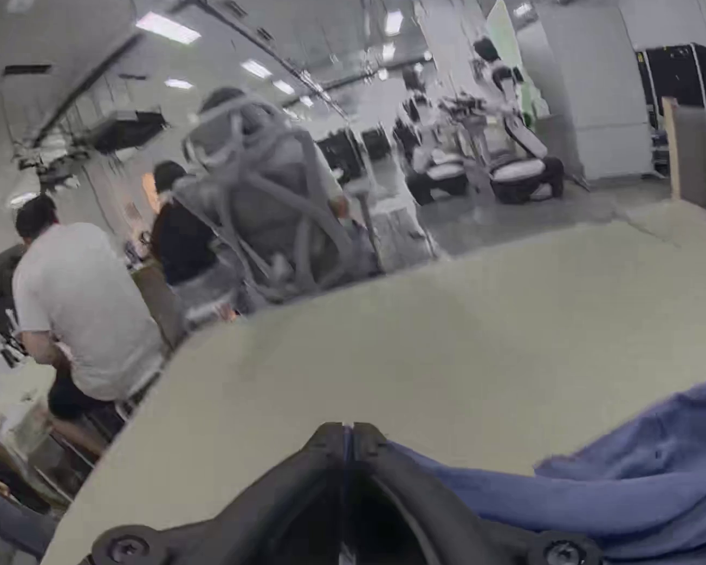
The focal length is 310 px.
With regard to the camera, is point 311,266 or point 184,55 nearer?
point 311,266

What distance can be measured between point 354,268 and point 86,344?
1.047m

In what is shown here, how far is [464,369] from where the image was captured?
20.01 inches

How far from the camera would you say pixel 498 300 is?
0.650 m

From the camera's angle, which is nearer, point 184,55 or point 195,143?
point 195,143

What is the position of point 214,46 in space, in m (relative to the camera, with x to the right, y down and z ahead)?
(-2.838, -4.999, 4.816)

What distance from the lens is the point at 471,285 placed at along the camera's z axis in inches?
29.40

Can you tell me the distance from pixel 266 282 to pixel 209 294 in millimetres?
441

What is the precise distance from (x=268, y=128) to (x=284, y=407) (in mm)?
763

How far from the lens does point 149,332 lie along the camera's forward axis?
41.23 inches

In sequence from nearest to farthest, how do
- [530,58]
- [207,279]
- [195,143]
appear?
[195,143] < [207,279] < [530,58]

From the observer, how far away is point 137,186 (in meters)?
5.762

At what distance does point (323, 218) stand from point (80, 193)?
738.4 centimetres

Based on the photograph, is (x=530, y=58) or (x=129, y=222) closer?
(x=530, y=58)

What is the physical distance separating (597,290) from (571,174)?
2.879m

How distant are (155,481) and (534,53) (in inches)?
157.11

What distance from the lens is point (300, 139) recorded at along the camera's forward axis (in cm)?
84.9

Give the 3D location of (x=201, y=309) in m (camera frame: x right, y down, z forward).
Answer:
(-0.732, 0.126, 1.377)

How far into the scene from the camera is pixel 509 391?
0.428 m

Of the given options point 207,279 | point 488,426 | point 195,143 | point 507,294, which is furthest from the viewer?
point 207,279

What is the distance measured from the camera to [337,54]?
601.9 centimetres

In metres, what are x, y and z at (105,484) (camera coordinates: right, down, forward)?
(-0.578, 0.467, 0.459)

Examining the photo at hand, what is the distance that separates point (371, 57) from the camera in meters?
5.966
